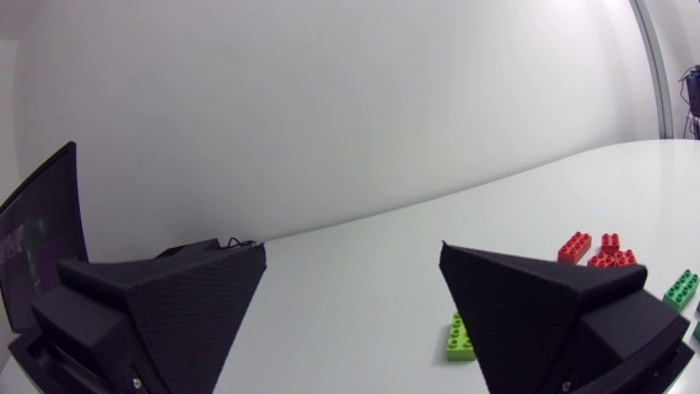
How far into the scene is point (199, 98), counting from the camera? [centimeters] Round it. 73
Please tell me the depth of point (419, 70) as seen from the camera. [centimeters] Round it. 70
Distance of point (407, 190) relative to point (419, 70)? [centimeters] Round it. 34
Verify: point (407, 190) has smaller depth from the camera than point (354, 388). No.
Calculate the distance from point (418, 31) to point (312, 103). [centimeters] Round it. 37
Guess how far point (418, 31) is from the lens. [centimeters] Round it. 66
